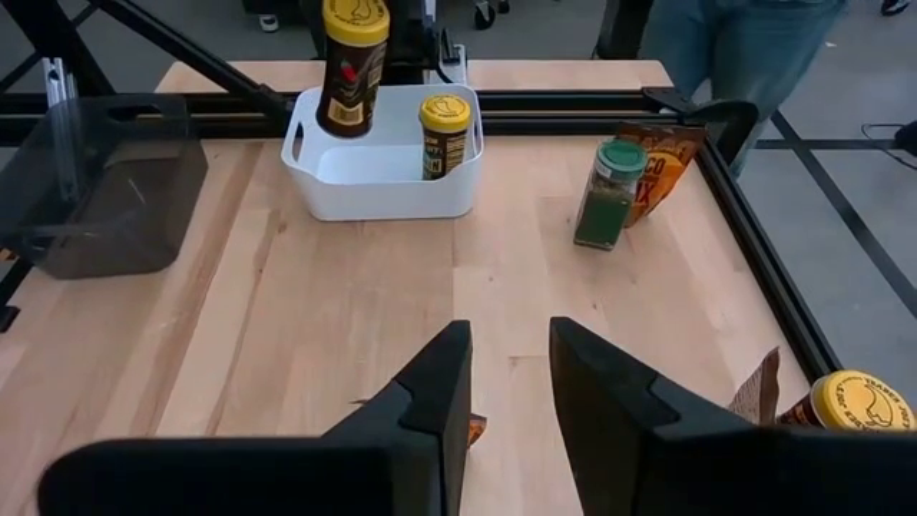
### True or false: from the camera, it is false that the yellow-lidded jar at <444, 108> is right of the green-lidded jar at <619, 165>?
true

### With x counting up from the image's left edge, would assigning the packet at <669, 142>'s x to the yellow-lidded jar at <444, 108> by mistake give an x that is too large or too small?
too large

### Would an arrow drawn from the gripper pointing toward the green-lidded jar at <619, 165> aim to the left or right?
right

